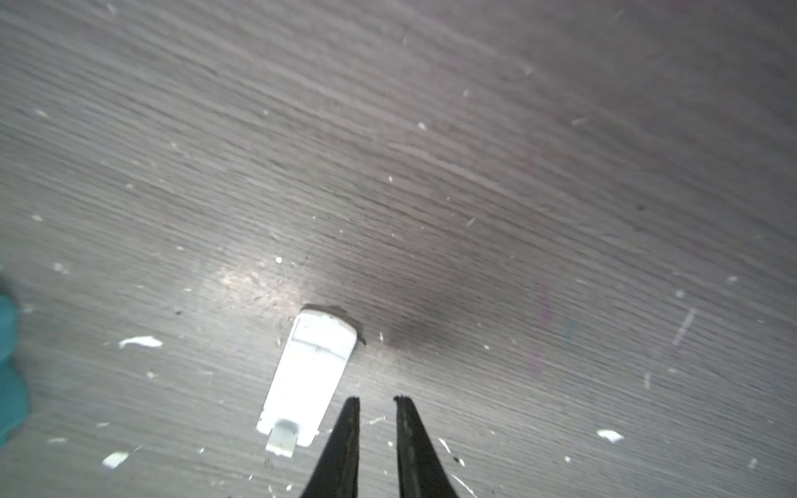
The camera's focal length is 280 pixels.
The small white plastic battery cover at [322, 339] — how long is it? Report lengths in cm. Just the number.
6.6

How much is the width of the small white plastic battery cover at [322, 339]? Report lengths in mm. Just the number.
25

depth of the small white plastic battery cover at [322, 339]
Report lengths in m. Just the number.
0.112

